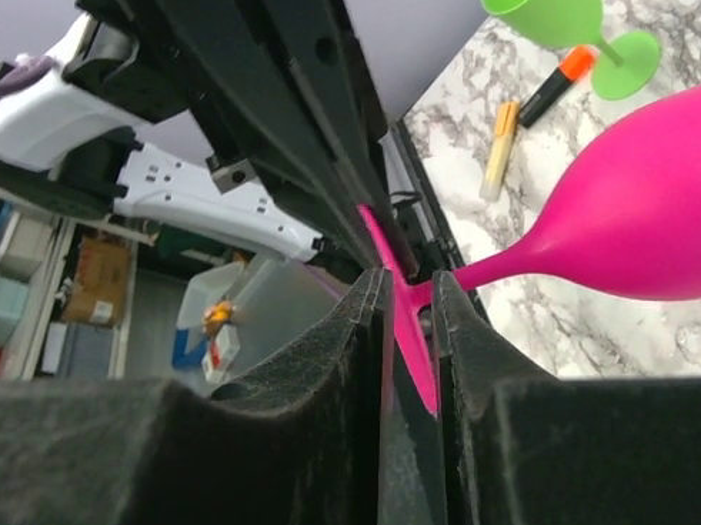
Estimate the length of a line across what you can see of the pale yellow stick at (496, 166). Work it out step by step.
Actual size ≈ 11.7 cm
Endpoints: (488, 201), (511, 102)
Apparent size = √((511 - 488)² + (201 - 102)²) = 102 px
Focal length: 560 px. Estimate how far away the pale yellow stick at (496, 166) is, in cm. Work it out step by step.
Distance from the camera = focal length · actual size / apparent size = 560 · 11.7 / 102 = 64.2 cm
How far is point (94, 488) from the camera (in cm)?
2.9
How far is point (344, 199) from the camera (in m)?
0.186
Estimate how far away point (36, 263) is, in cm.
228.7
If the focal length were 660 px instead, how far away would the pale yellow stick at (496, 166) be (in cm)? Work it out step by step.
Distance from the camera = focal length · actual size / apparent size = 660 · 11.7 / 102 = 75.7 cm
